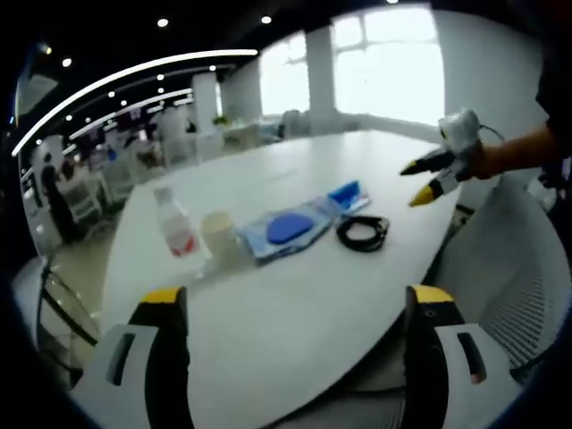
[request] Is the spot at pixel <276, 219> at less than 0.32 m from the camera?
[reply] nope
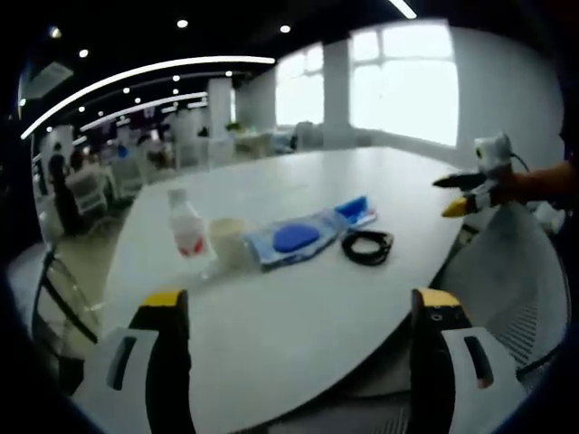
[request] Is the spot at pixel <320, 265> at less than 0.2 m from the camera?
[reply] nope
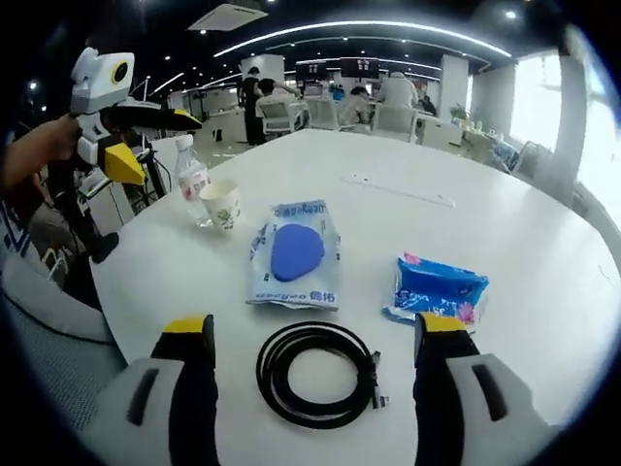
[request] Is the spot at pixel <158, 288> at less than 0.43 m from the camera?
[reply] yep
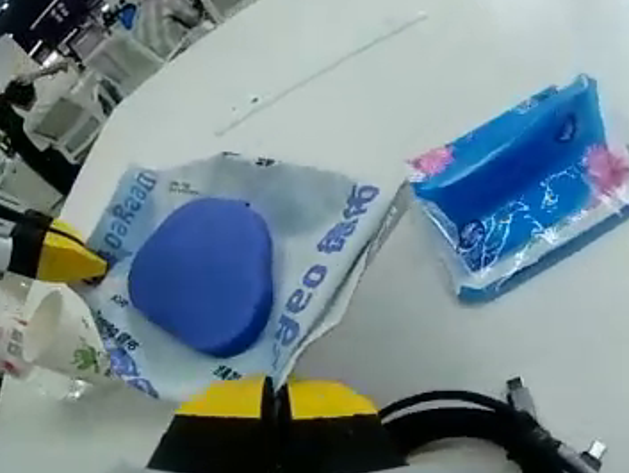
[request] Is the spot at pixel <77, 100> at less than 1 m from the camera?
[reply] nope
